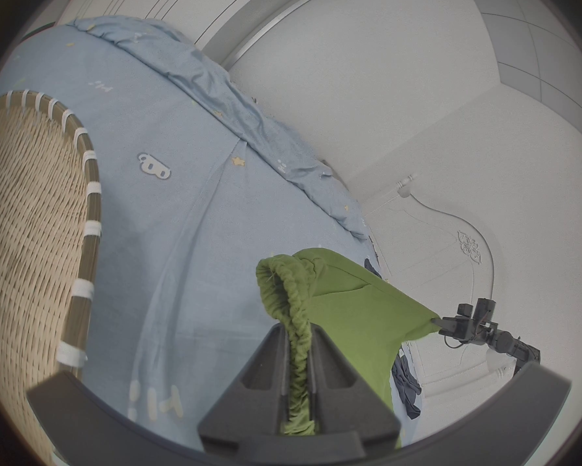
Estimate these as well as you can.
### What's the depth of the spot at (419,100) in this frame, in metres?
Around 1.070 metres.

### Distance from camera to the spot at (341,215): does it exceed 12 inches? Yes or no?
Yes.

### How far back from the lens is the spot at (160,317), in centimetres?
I'd say 11.1 centimetres.

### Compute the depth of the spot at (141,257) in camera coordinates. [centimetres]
12.5 centimetres.

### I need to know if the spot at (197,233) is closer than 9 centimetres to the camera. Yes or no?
No.

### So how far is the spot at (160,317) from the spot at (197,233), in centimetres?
Around 10.3 centimetres, point to point.

